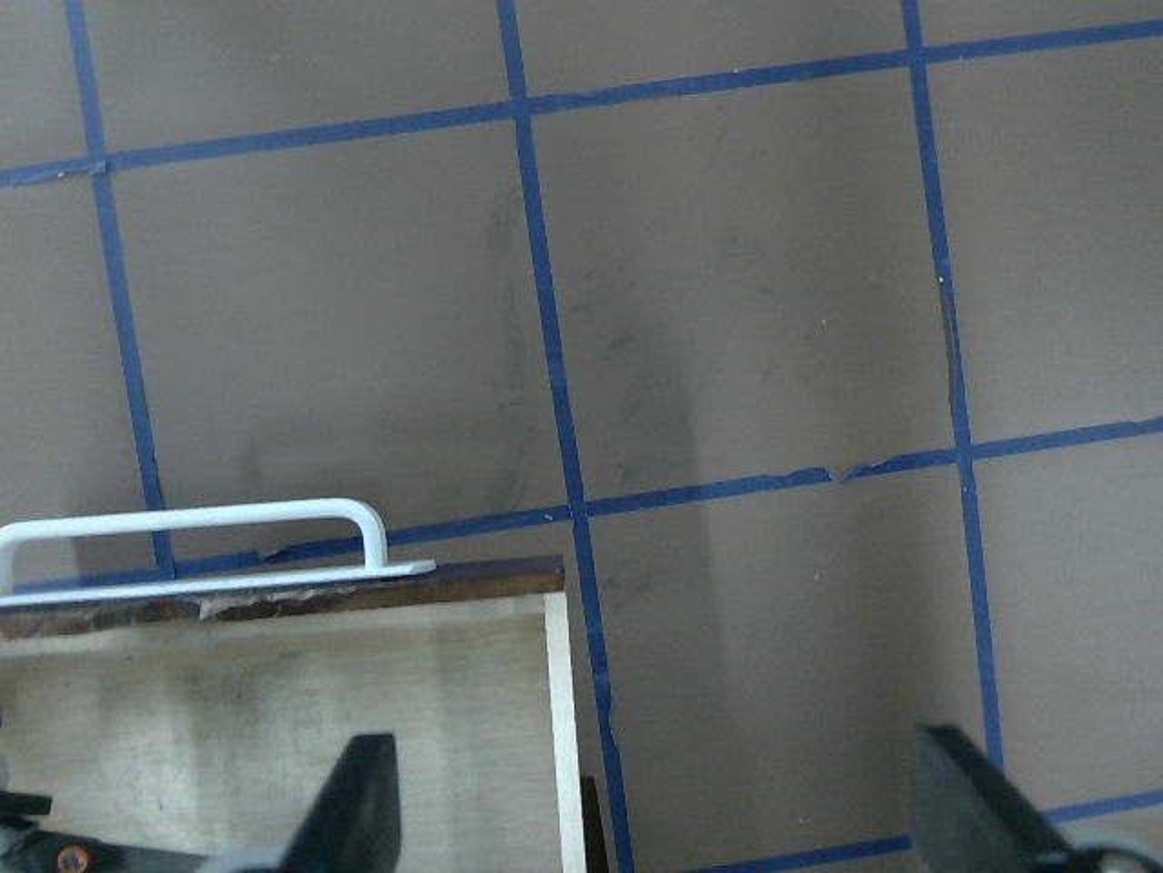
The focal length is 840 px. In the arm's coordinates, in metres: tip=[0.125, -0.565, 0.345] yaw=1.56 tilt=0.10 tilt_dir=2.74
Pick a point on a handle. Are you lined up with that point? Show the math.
Handle: pixel (329, 508)
Spot straight below the gripper: (585, 535)
Offset right in the picture ≈ -0.112 m
Offset up in the picture ≈ 0.031 m
Picture right, in the arm's axes = (cos(yaw), sin(yaw)) = (cos(1.56), sin(1.56)) = (0.011, 1.000)
Picture up, in the arm's axes = (-sin(yaw), cos(yaw)) = (-1.000, 0.011)
Move = offset right * picture right + offset up * picture up = -0.112 * (0.011, 1.000) + 0.031 * (-1.000, 0.011) = (-0.032, -0.112) m
New position = tip + move = (0.125, -0.565) + (-0.032, -0.112) = (0.093, -0.677) m
Length of the move = sqrt((-0.032)^2 + (-0.112)^2) = 0.116 m
Lined up (within 0.02 m)? 0.116 >= 0.02, so no
